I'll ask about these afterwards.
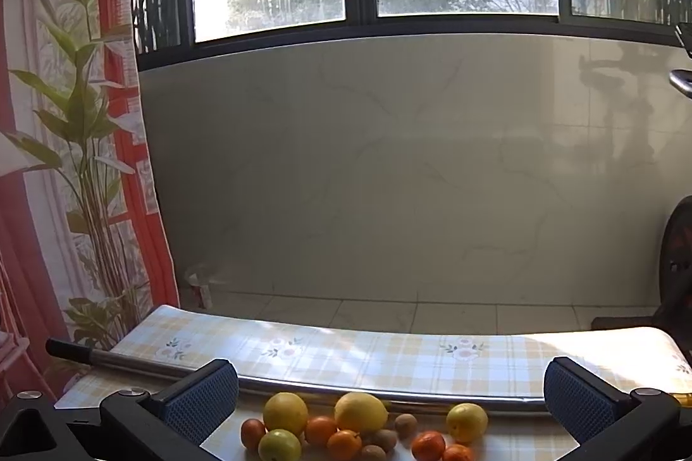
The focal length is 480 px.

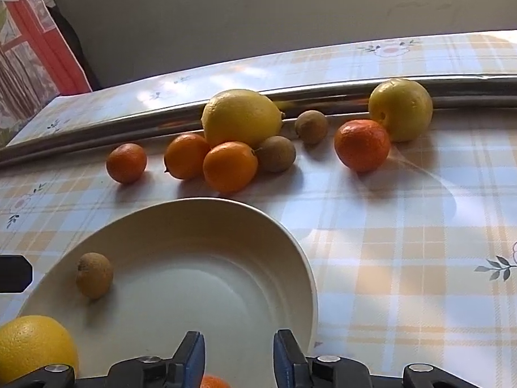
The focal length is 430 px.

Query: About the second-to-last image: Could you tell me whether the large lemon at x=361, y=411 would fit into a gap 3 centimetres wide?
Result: No.
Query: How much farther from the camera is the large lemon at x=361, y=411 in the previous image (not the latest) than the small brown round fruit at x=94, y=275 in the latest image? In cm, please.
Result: 25.0 centimetres.
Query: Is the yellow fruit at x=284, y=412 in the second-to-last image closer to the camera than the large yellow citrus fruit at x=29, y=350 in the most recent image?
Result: No.
